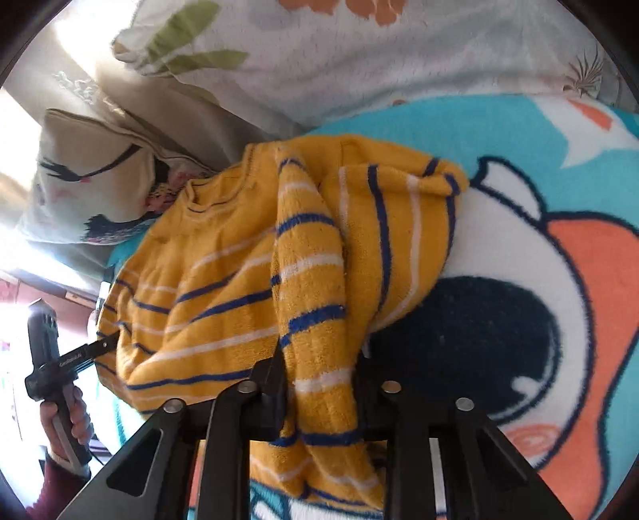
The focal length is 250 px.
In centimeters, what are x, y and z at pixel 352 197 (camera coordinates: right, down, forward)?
(1.9, -4.0, 12.1)

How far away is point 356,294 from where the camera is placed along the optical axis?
10.4cm

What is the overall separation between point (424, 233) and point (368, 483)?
0.116 meters

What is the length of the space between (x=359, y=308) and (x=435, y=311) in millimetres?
47

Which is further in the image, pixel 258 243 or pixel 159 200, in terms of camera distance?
pixel 159 200

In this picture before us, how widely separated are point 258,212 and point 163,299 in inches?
5.90

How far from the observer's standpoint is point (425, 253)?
4.40 inches

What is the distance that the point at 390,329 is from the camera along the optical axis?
0.422ft

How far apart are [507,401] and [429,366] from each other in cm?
4.9

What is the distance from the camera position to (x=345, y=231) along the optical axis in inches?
4.56

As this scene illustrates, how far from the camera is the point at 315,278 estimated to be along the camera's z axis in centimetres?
9.4

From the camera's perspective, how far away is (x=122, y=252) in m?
0.408

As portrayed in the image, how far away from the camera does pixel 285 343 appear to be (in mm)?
93

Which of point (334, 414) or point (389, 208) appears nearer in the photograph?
point (334, 414)

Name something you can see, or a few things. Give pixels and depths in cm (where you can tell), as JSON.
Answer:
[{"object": "sweater", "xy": [248, 260]}, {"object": "blanket", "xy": [519, 280], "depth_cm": 9.3}]

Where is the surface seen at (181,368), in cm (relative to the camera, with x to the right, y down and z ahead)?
(-9.8, 6.8, 15.0)

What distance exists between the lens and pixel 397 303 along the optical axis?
11.2 cm

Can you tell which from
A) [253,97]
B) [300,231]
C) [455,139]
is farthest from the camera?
[253,97]
